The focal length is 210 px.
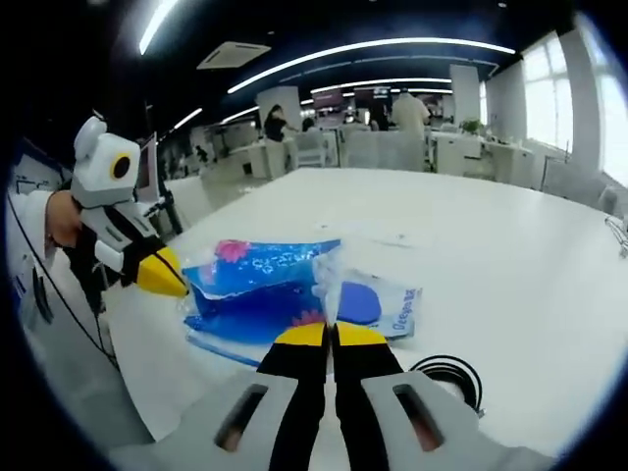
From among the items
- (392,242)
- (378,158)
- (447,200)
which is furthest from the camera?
(378,158)

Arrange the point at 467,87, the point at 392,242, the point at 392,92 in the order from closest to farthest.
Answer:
the point at 392,242
the point at 392,92
the point at 467,87

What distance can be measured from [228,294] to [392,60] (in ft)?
19.489

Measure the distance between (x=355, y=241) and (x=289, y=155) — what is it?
3492mm

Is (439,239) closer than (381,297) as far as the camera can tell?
No

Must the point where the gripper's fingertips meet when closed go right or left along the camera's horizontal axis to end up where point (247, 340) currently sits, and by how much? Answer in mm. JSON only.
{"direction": "left", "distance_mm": 65}

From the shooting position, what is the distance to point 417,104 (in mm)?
2032

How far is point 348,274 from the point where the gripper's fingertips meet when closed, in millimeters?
226

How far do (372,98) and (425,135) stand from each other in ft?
3.687

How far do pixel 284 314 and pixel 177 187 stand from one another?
2.090 metres

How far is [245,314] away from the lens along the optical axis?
12.9 centimetres

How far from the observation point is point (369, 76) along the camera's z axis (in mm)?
4165

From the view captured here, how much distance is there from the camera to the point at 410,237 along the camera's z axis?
445 mm

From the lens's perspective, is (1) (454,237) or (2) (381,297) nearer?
(2) (381,297)

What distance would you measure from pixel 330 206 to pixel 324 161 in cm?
258.8

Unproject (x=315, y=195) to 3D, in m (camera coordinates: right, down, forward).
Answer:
(-0.037, -0.122, 0.757)

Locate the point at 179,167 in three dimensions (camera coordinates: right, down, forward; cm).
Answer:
(-360.2, -151.5, 401.3)

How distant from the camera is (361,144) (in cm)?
116.0

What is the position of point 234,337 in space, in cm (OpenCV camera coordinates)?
(-6.6, 7.8, 12.5)

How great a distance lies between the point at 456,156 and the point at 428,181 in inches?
90.36

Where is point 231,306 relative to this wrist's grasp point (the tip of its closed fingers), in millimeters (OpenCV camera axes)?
(-80, 1, 4)

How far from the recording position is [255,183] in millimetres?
4027

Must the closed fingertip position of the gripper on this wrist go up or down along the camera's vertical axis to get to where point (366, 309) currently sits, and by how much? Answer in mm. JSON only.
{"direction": "down", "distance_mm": 62}

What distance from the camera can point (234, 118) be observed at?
4540 millimetres

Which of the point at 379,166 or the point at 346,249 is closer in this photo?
the point at 346,249

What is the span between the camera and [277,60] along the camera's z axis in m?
3.176

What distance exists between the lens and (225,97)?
419.2 centimetres
